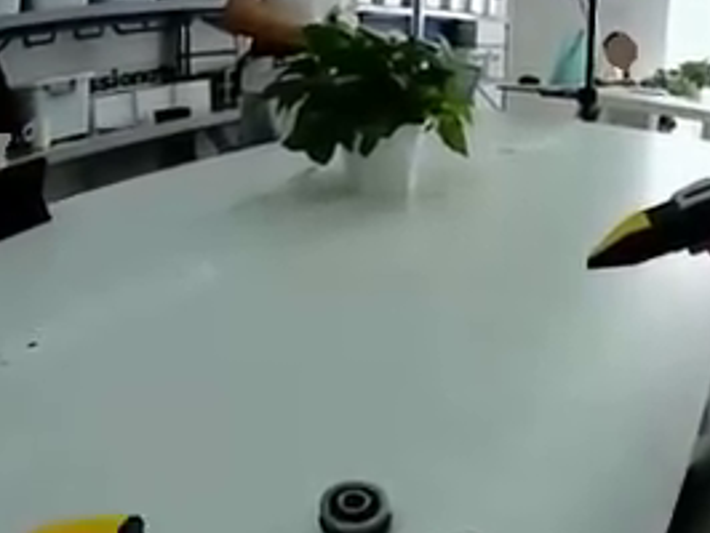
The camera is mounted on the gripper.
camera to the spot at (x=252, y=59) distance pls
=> Approximately 166 cm.
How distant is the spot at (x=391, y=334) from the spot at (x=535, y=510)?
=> Roughly 25 cm in a straight line.
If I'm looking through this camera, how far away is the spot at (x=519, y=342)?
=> It's about 51 cm away.
